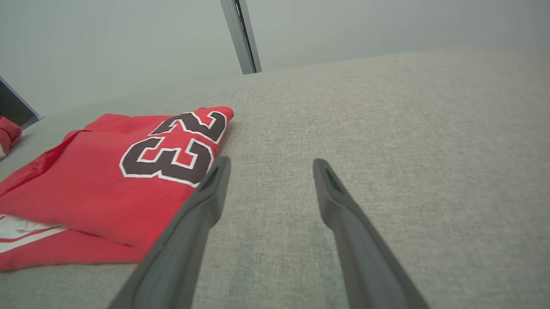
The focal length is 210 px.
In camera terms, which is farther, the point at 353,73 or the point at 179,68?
the point at 179,68

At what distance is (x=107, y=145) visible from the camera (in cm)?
19.8

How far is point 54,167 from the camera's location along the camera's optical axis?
205 mm

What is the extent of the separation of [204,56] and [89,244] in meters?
0.615

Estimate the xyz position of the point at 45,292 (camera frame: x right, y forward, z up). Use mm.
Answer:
(-170, 143, -105)

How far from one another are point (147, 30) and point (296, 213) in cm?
72.6

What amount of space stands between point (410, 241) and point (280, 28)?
0.598 m

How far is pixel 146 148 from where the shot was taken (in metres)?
0.179

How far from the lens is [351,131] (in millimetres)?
196

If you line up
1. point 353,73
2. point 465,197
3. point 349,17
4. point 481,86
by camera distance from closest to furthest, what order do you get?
point 465,197 → point 481,86 → point 353,73 → point 349,17

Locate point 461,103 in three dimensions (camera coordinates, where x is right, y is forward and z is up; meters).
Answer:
(0.183, 0.198, 0.047)

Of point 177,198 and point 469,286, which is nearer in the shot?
point 469,286

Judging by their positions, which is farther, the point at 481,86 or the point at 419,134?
the point at 481,86

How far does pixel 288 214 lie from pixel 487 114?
0.201 metres

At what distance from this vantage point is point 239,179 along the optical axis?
0.181 meters

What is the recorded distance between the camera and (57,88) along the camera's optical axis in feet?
2.558

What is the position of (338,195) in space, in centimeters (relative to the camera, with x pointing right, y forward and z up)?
(2.6, 8.5, -1.8)

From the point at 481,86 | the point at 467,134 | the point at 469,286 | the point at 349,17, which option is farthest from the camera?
the point at 349,17

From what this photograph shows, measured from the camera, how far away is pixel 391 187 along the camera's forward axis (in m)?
0.148

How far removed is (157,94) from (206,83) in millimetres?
97

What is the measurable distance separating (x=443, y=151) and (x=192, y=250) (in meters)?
0.188

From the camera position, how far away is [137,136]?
0.208 m

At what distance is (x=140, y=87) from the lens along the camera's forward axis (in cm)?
73.4
